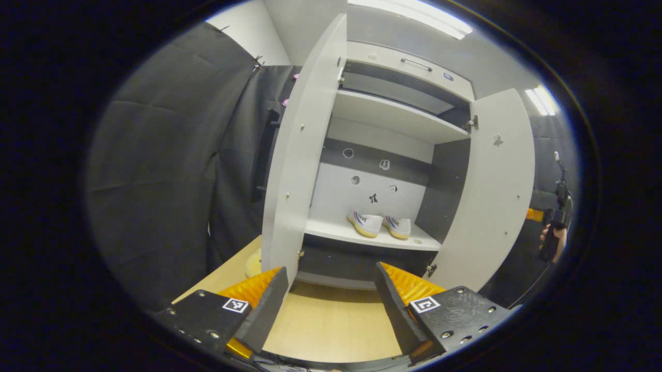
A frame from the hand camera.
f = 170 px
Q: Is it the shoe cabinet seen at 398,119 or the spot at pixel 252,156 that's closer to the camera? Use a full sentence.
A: The nearer to the camera, of the shoe cabinet seen at 398,119 and the spot at pixel 252,156, is the shoe cabinet seen at 398,119.
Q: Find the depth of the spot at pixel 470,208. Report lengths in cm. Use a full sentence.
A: From where the picture was taken, the spot at pixel 470,208 is about 38.3 cm away.
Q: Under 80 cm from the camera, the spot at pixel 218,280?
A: Yes.
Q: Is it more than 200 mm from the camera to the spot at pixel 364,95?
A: Yes.
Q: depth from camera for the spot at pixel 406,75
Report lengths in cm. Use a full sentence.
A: In this image, the depth of the spot at pixel 406,75 is roughly 41.1 cm.
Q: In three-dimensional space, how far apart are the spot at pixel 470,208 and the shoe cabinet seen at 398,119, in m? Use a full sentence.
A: The distance from the spot at pixel 470,208 to the shoe cabinet seen at 398,119 is 0.429 m.
